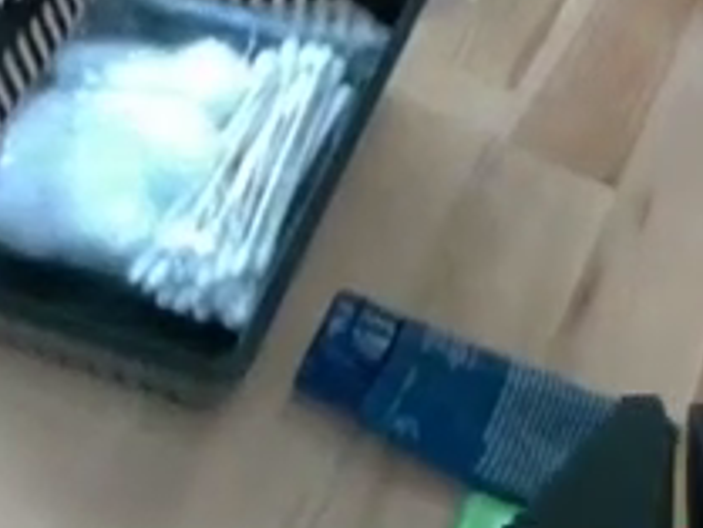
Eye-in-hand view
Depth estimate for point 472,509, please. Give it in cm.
26.4 cm.
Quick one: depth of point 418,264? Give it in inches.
12.8 in.
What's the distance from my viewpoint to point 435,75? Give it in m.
0.365 m.
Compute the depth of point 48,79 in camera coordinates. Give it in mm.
326 mm.
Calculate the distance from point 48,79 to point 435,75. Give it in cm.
11.8 cm.
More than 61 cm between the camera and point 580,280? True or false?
False.
